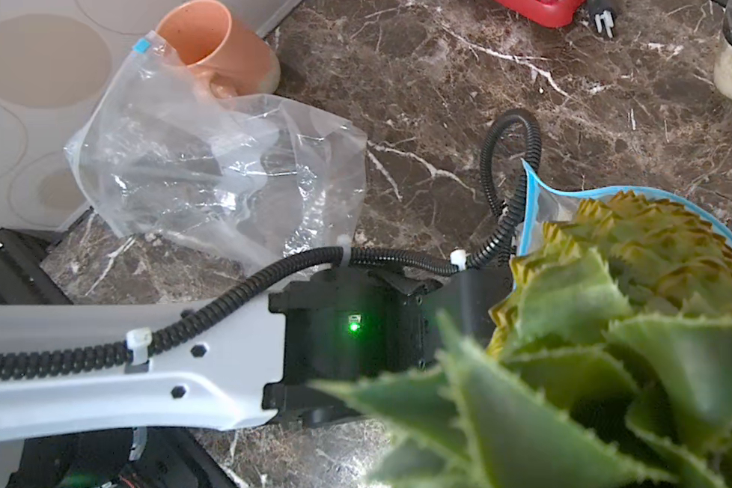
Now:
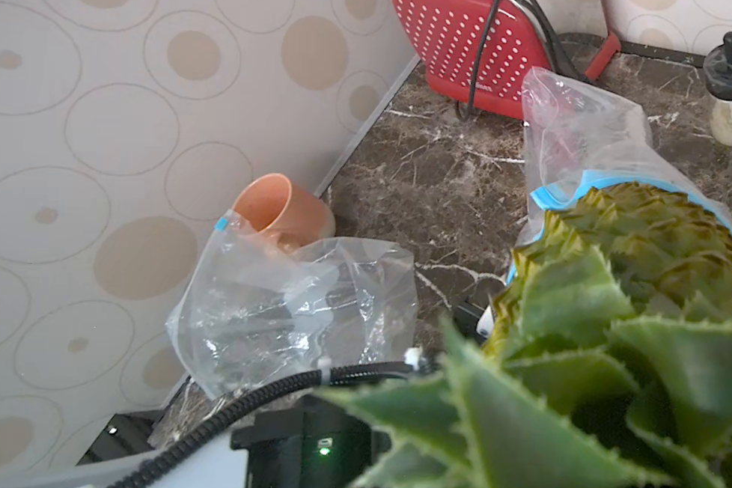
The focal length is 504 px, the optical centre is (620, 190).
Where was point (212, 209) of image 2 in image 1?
[130, 23]
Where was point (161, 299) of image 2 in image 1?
[60, 114]
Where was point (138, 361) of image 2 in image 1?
[31, 178]
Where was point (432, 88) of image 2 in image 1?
out of view
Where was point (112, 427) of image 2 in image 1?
out of view
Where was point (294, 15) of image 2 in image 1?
out of view
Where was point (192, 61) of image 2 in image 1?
out of view
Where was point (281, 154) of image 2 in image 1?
out of view
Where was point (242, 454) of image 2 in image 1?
moved
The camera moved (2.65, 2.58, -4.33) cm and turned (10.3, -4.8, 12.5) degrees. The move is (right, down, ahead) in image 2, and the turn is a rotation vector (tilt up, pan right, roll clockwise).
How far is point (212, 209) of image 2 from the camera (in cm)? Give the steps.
Match in image 1: (130, 23)
Lens distortion: small, but non-square pixels can throw off triangulation
Estimated depth ≈ 70.4 cm
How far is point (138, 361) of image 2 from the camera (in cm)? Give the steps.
Match in image 1: (31, 178)
Lens distortion: small, but non-square pixels can throw off triangulation
Estimated depth ≈ 67.0 cm
